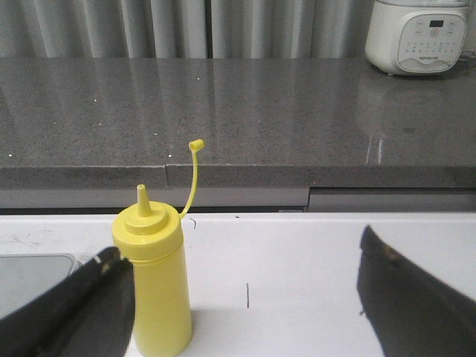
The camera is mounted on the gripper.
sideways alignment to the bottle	8.0 cm left.
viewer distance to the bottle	31.6 cm.
